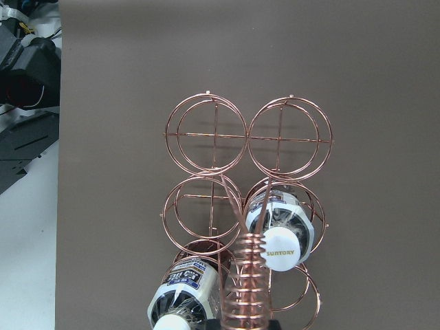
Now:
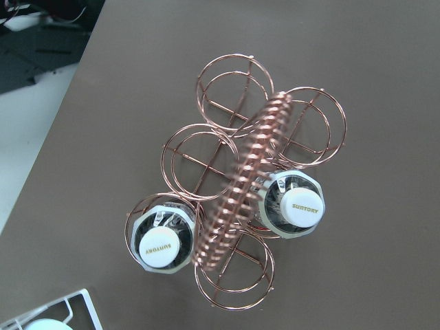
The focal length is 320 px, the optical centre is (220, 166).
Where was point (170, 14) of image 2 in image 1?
[125, 68]
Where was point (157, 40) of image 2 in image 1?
[122, 98]
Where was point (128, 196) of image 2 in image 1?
[151, 253]
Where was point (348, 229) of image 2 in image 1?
[369, 213]
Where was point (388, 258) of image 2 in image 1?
[416, 226]
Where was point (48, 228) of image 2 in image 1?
[90, 308]
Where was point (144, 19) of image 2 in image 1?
[103, 82]
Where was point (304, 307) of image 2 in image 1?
[351, 299]
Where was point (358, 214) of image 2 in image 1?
[373, 195]
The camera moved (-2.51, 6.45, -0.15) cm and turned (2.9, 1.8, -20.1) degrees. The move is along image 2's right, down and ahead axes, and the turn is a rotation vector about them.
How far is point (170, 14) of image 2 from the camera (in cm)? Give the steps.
Match in image 1: (125, 68)
Lens distortion: small
Without the rotation = (125, 68) rotated by (-2.9, -1.8, 20.1) degrees = (152, 56)
Shift in y = 56 - 14 = 42 px
Pixels from centre = 56 - 166 = -110 px
Depth = (focal length * move down - pixels from centre * move ahead) / shift = (320 * 6.45 - (-110) * (-0.15)) / 42 = (2064 - 16.5) / 42 = 2047.5 / 42 = 48.8 cm
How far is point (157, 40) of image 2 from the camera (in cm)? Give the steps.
Match in image 1: (122, 98)
Lens distortion: small
Without the rotation = (122, 98) rotated by (-2.9, -1.8, 20.1) degrees = (139, 83)
Shift in y = 83 - 40 = 43 px
Pixels from centre = 83 - 166 = -83 px
Depth = (focal length * move down - pixels from centre * move ahead) / shift = (320 * 6.45 - (-83) * (-0.15)) / 43 = (2064 - 12.45) / 43 = 2051.55 / 43 = 47.7 cm
